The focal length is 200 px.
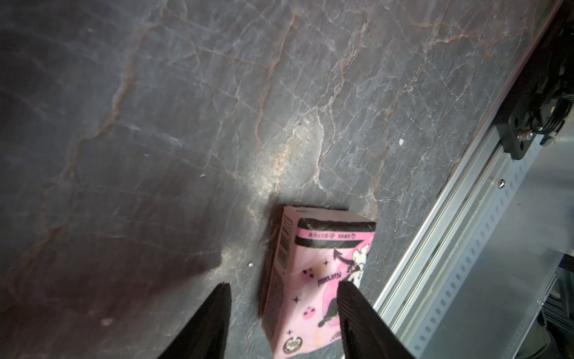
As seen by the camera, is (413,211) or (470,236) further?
(470,236)

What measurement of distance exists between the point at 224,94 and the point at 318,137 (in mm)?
56

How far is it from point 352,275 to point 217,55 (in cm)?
12.4

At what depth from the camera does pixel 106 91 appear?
0.075 meters

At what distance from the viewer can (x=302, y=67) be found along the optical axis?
106 millimetres

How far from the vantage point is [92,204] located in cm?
8.1

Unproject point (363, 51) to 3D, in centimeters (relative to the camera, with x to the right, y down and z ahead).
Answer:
(4.7, -7.0, 12.0)

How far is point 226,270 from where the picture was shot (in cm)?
11.1

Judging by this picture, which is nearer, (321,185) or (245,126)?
(245,126)

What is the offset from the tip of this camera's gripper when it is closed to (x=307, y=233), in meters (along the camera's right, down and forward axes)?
(0.011, -0.026, 0.002)

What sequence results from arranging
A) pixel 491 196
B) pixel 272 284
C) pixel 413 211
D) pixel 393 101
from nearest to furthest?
pixel 272 284 < pixel 393 101 < pixel 413 211 < pixel 491 196

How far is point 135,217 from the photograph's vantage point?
88 millimetres

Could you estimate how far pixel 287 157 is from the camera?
0.370 feet

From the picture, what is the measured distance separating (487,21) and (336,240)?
0.692 ft

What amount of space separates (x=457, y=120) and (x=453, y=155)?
0.094 feet

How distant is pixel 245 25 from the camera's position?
0.296ft

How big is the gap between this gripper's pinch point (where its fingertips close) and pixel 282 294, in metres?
0.011

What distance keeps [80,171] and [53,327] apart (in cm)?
6.4

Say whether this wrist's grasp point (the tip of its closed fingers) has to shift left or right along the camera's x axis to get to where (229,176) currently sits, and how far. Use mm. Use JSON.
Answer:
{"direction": "left", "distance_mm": 28}

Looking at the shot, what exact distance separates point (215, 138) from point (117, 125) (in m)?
0.037

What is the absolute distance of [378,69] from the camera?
12.7 cm

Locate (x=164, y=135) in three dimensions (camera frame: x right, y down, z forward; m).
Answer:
(-0.051, -0.017, 0.086)

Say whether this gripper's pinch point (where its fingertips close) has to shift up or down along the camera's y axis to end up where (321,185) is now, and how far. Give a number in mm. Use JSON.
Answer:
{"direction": "up", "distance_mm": 46}

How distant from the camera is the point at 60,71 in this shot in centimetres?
6.9

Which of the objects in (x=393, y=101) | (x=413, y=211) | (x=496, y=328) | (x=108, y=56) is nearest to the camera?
(x=108, y=56)

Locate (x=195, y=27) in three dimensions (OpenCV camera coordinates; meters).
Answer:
(-0.037, -0.058, 0.083)

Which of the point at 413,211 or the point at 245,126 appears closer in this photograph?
the point at 245,126
